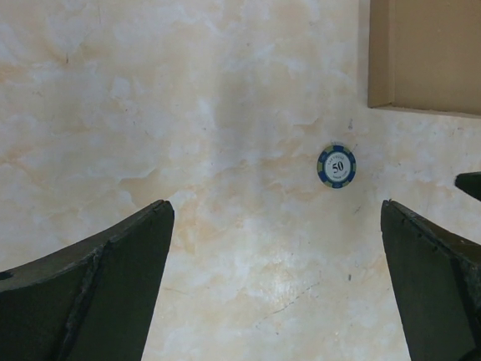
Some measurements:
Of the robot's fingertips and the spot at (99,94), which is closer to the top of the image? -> The spot at (99,94)
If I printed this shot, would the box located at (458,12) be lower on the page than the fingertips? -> No
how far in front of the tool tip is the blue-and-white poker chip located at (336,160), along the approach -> About 14 cm
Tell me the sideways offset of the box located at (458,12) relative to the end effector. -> 19 cm to the right
